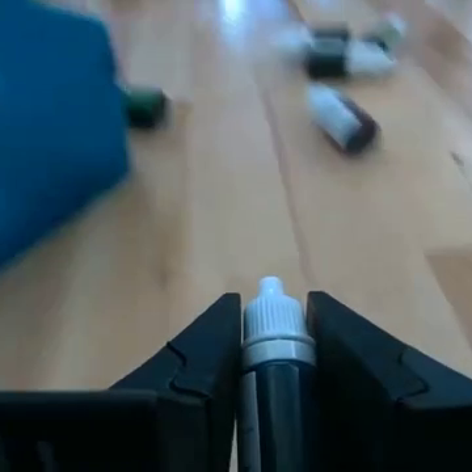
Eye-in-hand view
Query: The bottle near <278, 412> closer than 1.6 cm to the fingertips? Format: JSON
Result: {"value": false}
